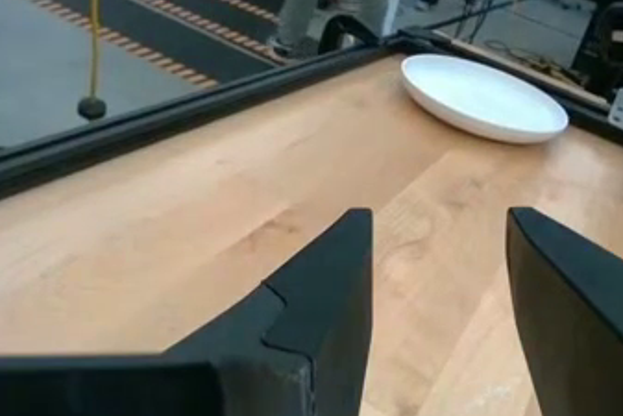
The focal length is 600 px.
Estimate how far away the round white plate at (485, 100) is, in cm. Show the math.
Real size ~ 17.5 cm
Opposite edges: (401, 73), (564, 128)
Size in pixels = sqrt((564 - 401)**2 + (128 - 73)**2) = 172 px
Depth = focal length * real size / size in pixels = 600 * 17.5 / 172 = 61.0 cm
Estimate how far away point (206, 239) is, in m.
0.336
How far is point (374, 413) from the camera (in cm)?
26.4
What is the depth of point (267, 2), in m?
3.327
